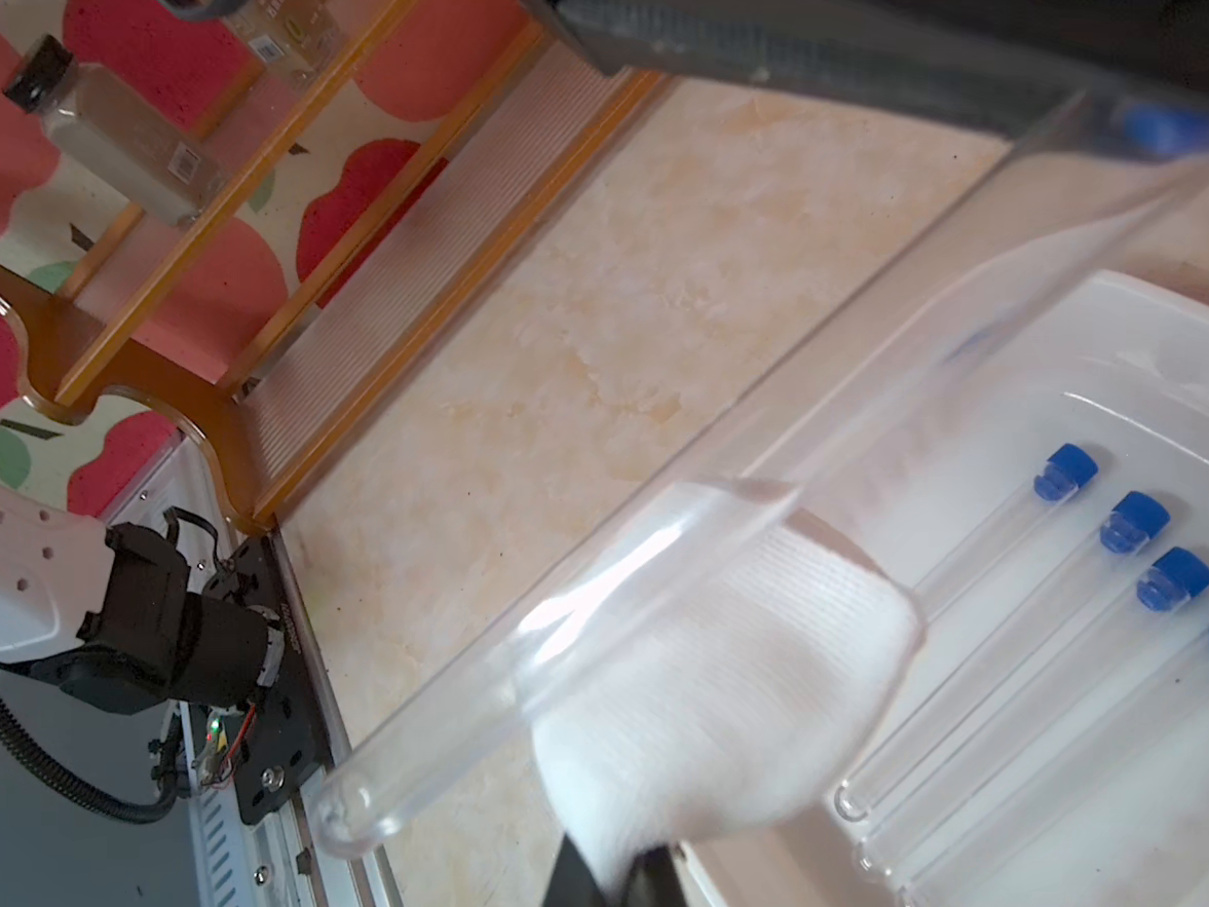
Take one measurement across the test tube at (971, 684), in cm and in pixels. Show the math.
Physical size: about 16.4 cm
Edges: (841, 815), (1156, 500)
Apparent size = sqrt((1156 - 841)^2 + (815 - 500)^2) = 445 px
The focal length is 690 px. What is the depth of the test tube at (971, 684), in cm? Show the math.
Distance from the camera = focal length * physical size / apparent size = 690 * 16.4 / 445 = 25.4 cm
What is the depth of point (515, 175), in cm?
54.6
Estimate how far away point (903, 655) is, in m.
0.090
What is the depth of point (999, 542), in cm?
28.5
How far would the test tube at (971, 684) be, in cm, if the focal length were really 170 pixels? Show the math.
Distance from the camera = focal length * physical size / apparent size = 170 * 16.4 / 445 = 6.3 cm
